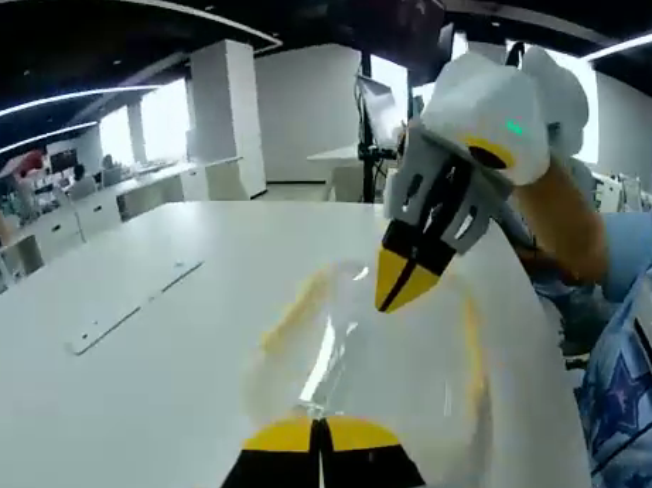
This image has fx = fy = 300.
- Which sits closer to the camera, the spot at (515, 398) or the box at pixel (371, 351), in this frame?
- Closer: the spot at (515, 398)
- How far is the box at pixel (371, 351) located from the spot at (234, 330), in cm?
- Roughly 16.2 cm in a straight line.
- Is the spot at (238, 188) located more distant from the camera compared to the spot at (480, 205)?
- Yep
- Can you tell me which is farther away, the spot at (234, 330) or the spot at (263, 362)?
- The spot at (234, 330) sits farther back.
